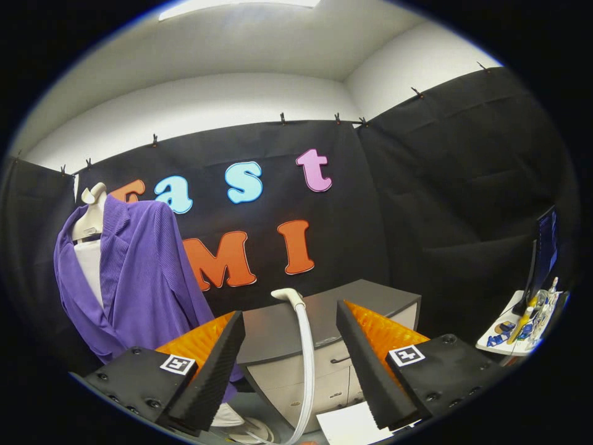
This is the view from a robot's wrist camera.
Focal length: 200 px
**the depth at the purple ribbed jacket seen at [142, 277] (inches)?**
12.5 in

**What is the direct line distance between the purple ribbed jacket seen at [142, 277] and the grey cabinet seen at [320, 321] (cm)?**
48.2 cm

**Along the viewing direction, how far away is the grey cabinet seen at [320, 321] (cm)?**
51.3 cm

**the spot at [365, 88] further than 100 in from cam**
no

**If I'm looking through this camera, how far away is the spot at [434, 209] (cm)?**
100.9 cm

